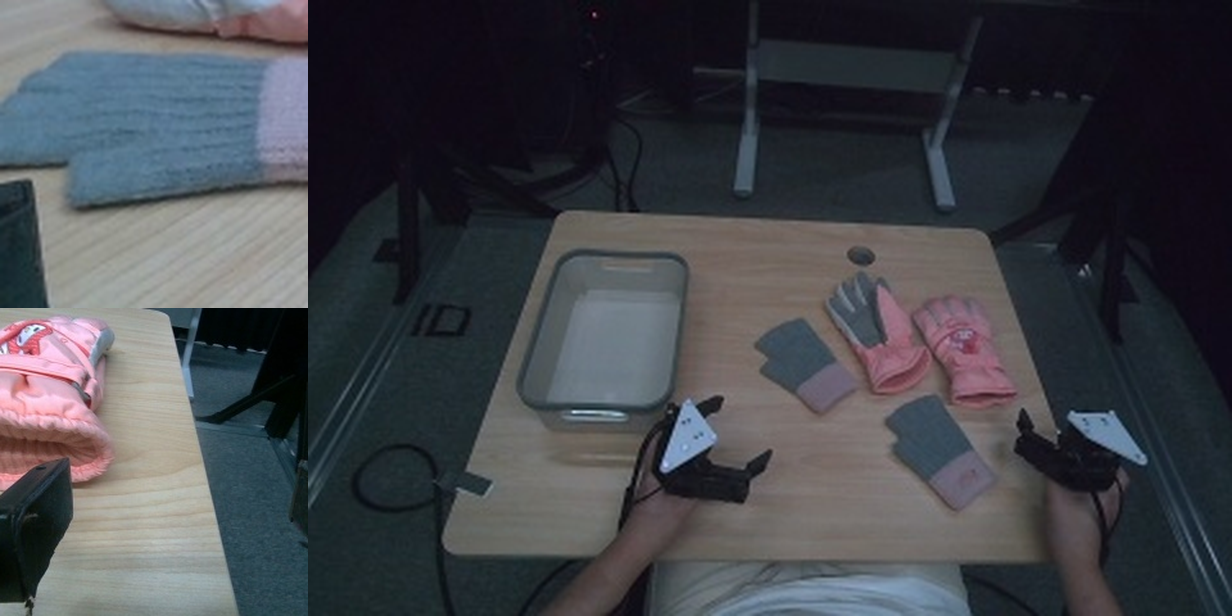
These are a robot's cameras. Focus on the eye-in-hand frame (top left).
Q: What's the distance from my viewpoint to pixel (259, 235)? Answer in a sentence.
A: That's 200mm.
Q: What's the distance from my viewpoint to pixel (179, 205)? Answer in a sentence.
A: That's 218mm.
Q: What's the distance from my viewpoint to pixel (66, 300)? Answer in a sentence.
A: That's 187mm.
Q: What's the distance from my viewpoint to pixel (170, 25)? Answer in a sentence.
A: That's 338mm.
